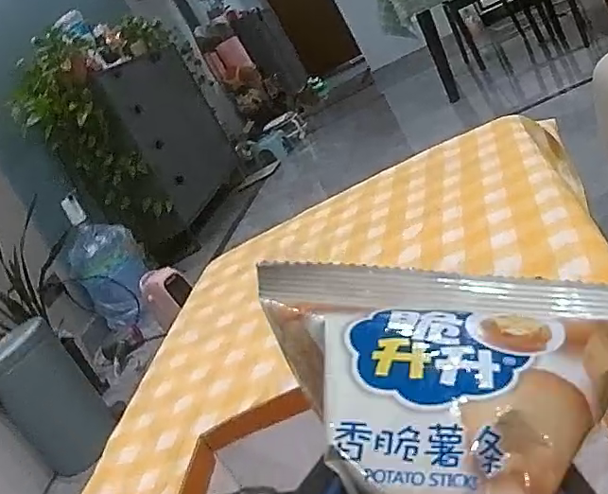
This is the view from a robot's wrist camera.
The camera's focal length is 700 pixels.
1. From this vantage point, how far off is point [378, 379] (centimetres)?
Along the camera's viewing axis, point [378, 379] is 11.6 cm out.
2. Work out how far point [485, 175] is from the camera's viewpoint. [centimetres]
The distance from the camera to point [485, 175] is 84.6 cm.
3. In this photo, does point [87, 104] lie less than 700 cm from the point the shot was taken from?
yep
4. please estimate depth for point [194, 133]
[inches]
Point [194, 133] appears at a camera distance of 146.8 in.
